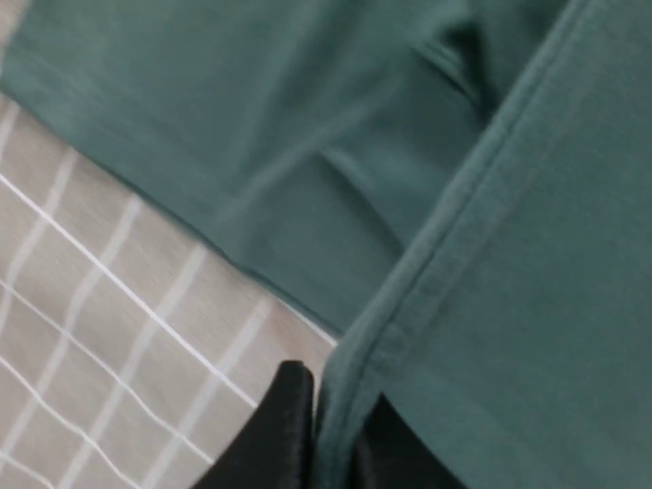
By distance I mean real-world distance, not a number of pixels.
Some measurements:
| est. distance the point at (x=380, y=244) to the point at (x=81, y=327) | 16.4 cm |
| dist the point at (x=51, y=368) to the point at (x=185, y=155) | 14.6 cm |
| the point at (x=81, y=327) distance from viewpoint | 31.0 cm |
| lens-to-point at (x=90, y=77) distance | 27.5 cm |
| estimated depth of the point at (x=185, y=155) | 26.9 cm |
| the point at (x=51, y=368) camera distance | 32.4 cm |
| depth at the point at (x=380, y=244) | 25.0 cm |
